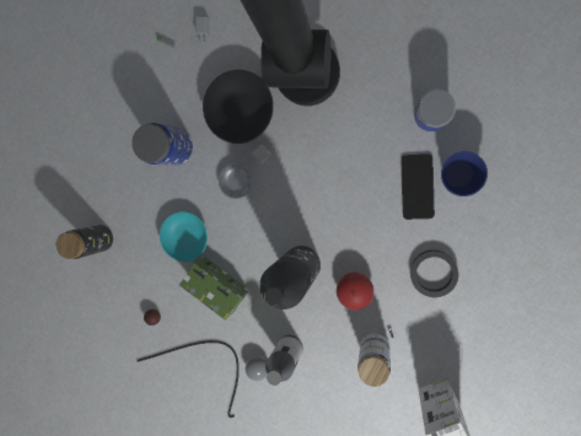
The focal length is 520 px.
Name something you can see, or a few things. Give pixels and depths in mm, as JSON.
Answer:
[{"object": "bottle", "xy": [290, 278], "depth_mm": 934}, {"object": "box", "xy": [445, 424], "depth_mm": 969}, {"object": "can", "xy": [434, 109], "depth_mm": 1008}, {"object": "bowl", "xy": [183, 236], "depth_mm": 1235}]

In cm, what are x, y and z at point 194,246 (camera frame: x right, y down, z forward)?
(-22.7, 6.7, 123.2)

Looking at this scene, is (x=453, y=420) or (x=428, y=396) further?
(x=428, y=396)

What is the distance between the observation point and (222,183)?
1.20 metres

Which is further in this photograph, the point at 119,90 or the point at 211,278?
the point at 119,90

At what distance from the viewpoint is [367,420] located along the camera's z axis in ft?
3.93

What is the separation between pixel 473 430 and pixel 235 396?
554 millimetres

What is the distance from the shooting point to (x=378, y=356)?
103.5 centimetres

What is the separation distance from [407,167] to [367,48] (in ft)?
0.89

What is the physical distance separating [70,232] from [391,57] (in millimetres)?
793

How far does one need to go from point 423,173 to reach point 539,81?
0.986ft

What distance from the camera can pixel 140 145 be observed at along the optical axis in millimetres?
1090

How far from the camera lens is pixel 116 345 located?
1295mm

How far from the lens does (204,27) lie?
3.821 feet

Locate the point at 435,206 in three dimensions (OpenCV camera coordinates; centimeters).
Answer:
(31.7, -2.4, 113.0)

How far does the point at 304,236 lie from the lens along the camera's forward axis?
1.19m

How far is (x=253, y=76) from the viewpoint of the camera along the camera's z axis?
113.5 centimetres

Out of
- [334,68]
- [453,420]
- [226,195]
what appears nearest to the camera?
[453,420]
